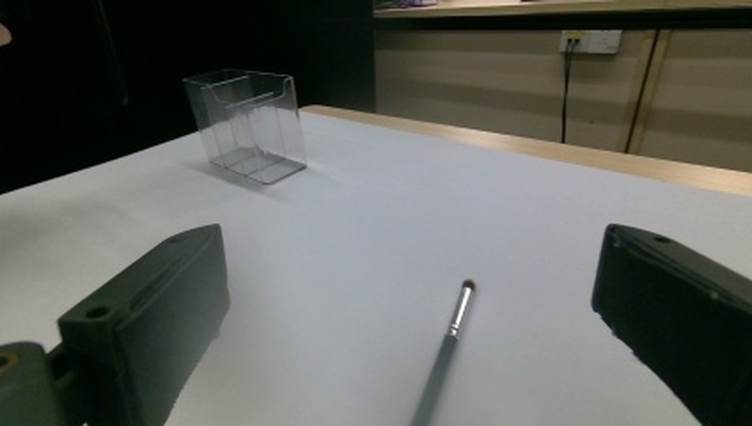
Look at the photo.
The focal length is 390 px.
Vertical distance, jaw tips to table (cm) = 11
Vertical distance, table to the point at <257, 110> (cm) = 8
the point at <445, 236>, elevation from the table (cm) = 0
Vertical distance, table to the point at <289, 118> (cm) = 6
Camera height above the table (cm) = 17
